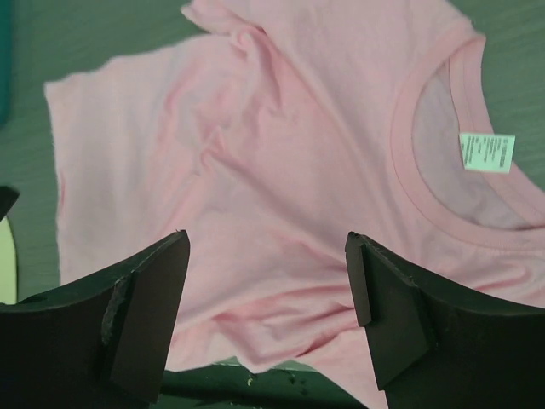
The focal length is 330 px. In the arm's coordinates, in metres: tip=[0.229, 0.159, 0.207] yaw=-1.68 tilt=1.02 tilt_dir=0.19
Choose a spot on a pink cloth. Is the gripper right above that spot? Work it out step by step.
Pink cloth: at (288, 129)
Spot straight below the gripper: (357, 237)
Error right in the image ~ -0.069 m
Error up in the image ~ 0.111 m
Image right, in the arm's axes = (cos(yaw), sin(yaw)) = (cos(-1.68), sin(-1.68)) = (-0.109, -0.994)
Image up, in the arm's axes = (-sin(yaw), cos(yaw)) = (0.994, -0.109)
Move = error right * image right + error up * image up = -0.069 * (-0.109, -0.994) + 0.111 * (0.994, -0.109) = (0.118, 0.056) m
Target = tip + move = (0.229, 0.159) + (0.118, 0.056) = (0.347, 0.215) m
Distance to move = sqrt(0.118**2 + 0.056**2) = 0.131 m
Lined up (within 0.02 m)? 0.131 >= 0.02, so no
